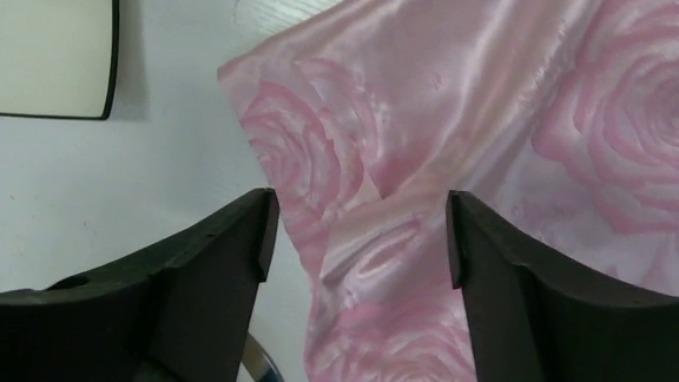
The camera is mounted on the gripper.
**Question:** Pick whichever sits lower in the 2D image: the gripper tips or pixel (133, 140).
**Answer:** the gripper tips

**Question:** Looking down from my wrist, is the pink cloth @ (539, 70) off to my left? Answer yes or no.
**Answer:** no

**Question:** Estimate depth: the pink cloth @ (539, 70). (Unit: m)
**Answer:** ~0.238 m

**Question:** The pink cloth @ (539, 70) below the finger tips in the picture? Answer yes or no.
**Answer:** no

